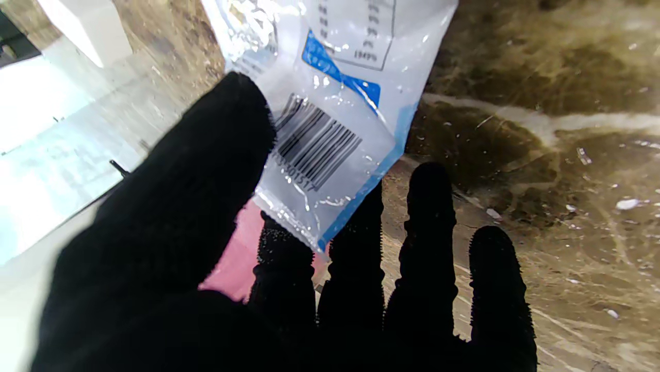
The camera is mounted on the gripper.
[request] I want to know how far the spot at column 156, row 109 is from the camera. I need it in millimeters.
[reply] About 336 millimeters.
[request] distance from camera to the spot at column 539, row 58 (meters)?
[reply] About 0.074 meters.
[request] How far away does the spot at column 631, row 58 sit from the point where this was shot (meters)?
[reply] About 0.062 meters.
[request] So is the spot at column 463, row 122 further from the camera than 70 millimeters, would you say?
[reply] Yes.
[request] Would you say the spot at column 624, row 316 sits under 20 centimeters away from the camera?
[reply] Yes.
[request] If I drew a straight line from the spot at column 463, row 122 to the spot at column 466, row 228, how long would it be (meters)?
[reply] About 0.063 meters.
